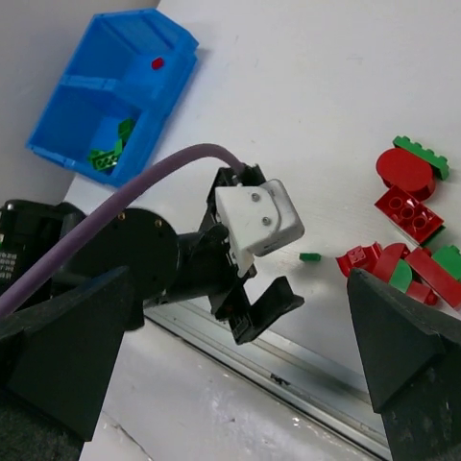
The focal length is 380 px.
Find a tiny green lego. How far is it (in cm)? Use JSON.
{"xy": [438, 162], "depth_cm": 38.5}
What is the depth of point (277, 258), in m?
0.484
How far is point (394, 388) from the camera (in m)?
0.100
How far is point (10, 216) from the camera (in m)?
0.249
